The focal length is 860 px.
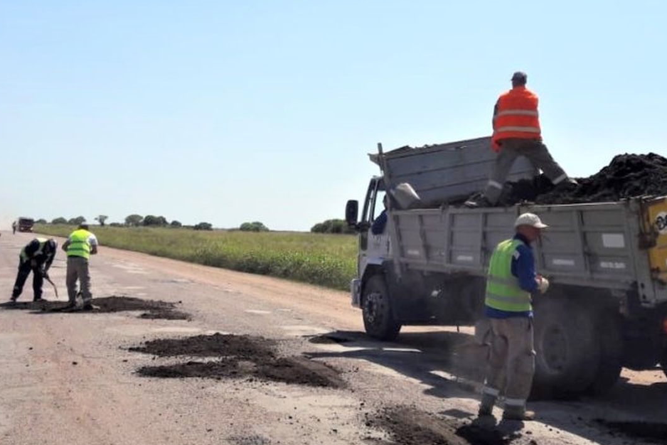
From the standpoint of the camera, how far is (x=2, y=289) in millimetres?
20580

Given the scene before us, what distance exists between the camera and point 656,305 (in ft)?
25.1

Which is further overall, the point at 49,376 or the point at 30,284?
the point at 30,284

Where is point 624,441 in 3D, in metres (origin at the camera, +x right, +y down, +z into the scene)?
(2.29, 1.73, 6.85)

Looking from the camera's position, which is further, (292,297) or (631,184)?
(292,297)

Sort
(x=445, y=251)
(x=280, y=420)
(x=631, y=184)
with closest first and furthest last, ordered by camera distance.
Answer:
(x=280, y=420) < (x=631, y=184) < (x=445, y=251)

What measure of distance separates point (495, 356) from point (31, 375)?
4.95m

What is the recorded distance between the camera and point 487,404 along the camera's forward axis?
7.16 m

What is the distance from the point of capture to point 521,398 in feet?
23.5

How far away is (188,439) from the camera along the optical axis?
6539 millimetres

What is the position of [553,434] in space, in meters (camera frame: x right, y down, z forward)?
(1.78, 1.71, 7.00)

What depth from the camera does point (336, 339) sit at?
40.9 feet

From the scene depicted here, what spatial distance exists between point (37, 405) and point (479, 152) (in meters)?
7.33

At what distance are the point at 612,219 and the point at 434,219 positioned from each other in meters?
3.48

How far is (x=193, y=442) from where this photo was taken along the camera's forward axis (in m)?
6.43

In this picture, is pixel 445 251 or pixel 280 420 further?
pixel 445 251

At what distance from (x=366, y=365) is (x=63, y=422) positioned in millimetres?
4105

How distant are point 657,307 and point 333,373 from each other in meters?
3.46

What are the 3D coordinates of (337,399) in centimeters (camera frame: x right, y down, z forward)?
(4, 166, 806)

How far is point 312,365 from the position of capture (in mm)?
9855

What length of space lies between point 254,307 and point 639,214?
10.7 meters

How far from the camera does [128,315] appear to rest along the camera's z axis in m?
15.1

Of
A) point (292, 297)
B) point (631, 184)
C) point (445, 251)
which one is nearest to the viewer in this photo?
point (631, 184)
